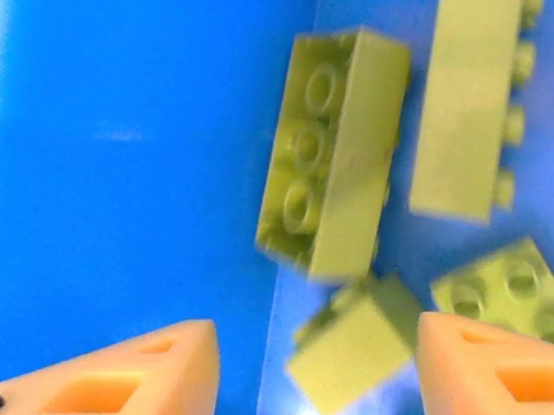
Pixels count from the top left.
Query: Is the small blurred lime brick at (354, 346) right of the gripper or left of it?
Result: right
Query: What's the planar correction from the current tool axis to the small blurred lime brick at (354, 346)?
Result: 1.0 centimeters right; 2.8 centimeters down
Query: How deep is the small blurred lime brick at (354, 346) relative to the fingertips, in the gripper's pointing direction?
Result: 2.5 centimeters
